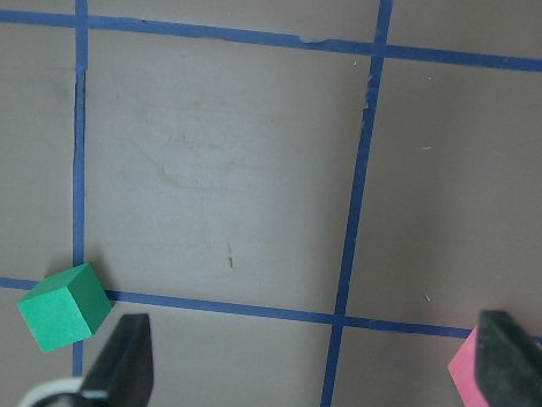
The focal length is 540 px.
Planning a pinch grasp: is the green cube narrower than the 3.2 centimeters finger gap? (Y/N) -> N
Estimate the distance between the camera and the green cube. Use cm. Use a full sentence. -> Along the camera's viewing axis, the green cube is 43.8 centimeters out.
